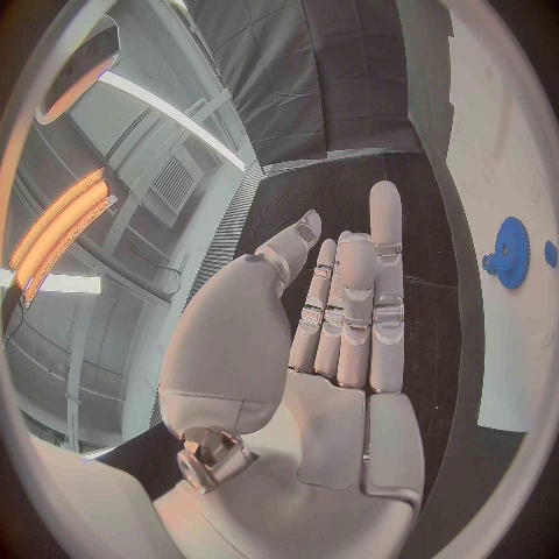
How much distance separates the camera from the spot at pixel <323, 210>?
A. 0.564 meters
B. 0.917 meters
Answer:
B. 0.917 meters
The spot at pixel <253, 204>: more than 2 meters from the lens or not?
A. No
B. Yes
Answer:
A. No
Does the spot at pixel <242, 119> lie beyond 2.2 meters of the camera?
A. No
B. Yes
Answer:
A. No
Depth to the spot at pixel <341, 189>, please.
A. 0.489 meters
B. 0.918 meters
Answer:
B. 0.918 meters
